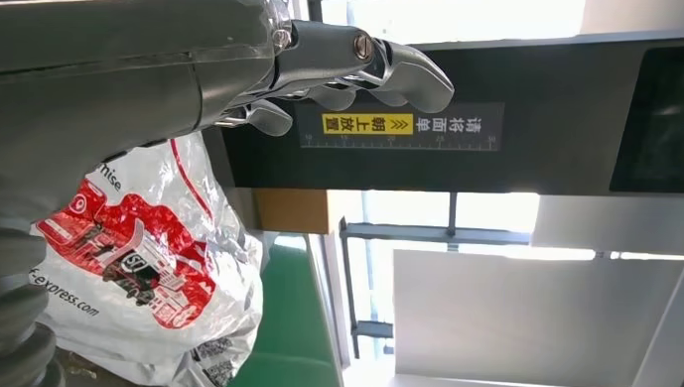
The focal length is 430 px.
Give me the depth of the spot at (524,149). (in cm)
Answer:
40.5 cm
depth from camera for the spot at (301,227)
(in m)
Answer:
0.586 m
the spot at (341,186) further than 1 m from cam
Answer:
no
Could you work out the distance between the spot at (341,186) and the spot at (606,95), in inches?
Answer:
10.1 in
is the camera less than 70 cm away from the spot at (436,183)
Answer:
yes
